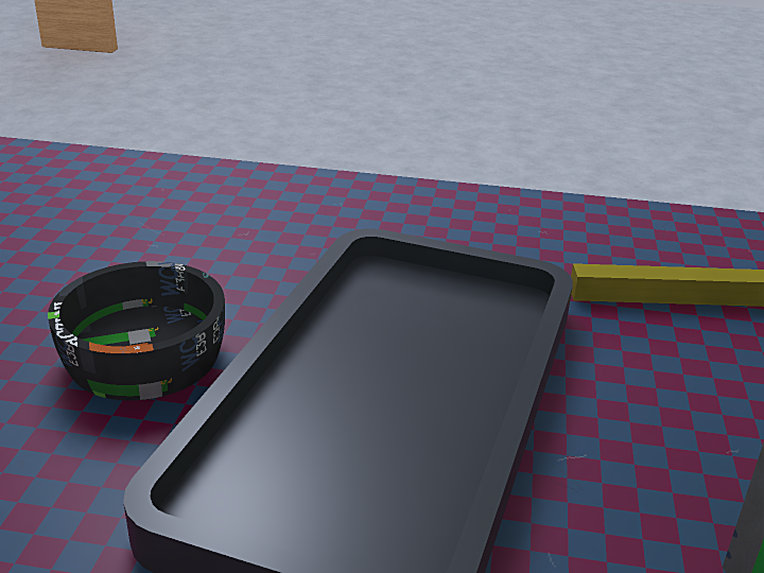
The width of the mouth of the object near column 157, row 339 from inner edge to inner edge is 46 millimetres.
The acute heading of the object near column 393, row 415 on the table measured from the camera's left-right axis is 71 degrees.
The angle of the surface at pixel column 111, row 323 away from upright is 90 degrees.
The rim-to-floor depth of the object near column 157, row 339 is 14 millimetres.
